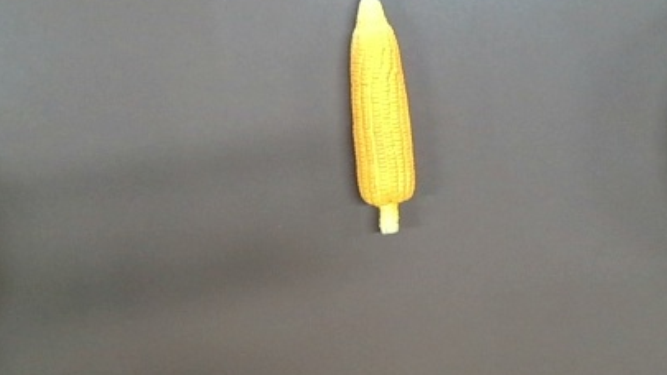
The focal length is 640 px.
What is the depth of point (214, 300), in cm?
61.7
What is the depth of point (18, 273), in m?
0.614
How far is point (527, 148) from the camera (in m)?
0.581
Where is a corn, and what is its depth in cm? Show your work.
Location: (382, 129)
Opposite edges: (353, 115), (407, 111)
Apparent size = √((407 - 353)² + (115 - 111)²) = 54 px
Real size ≈ 4.6 cm
Distance from the camera = focal length × real size / apparent size = 640 × 4.6 / 54 = 54.5 cm
